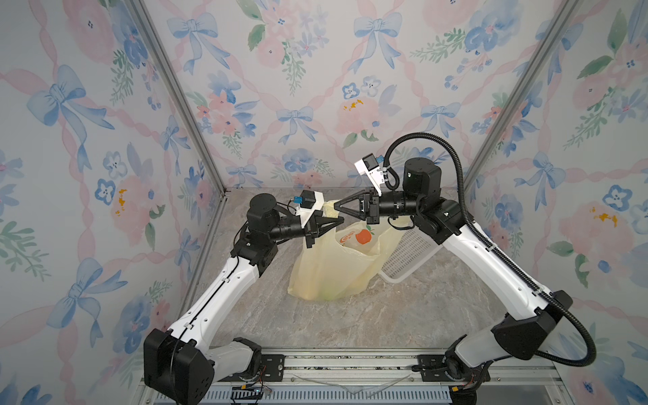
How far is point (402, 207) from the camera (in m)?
0.547
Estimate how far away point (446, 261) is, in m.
0.994
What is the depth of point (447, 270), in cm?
97.1
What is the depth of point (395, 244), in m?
0.769
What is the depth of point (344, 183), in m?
1.251
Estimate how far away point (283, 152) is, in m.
1.117
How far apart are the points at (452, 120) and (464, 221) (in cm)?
69.6
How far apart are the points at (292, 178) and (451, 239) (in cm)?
88.1
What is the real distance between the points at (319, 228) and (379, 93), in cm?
60.5
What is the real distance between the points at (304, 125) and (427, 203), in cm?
67.7
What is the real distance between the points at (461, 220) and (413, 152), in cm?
70.8
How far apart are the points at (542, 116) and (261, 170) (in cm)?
108.0
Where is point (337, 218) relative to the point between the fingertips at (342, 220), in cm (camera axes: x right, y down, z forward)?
-1.3, -0.4, -1.2
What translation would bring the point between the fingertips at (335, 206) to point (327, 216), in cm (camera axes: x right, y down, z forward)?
-1.9, 2.4, 1.7
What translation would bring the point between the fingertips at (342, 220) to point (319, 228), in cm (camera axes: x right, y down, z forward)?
-5.8, 2.0, -1.3
